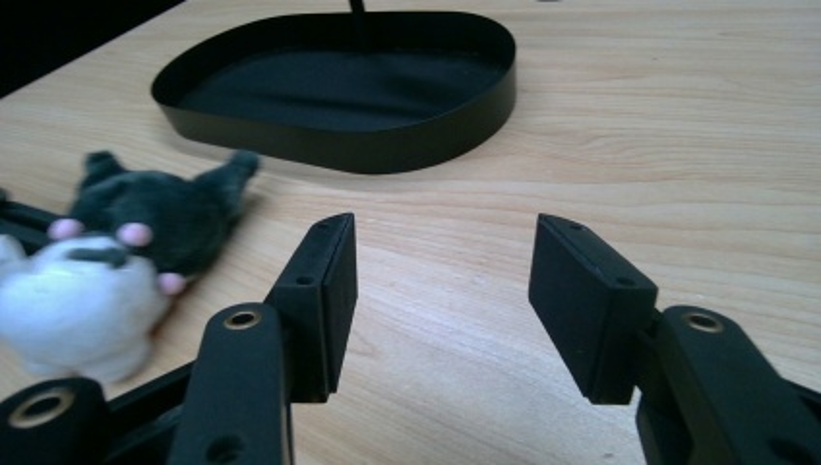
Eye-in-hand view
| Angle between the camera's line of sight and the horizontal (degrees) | 45° |
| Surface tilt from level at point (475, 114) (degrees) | 89° |
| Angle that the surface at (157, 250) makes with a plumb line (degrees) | 8° |
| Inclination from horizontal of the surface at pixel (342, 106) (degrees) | 0° |
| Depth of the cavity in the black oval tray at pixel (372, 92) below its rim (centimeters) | 2.7 cm |
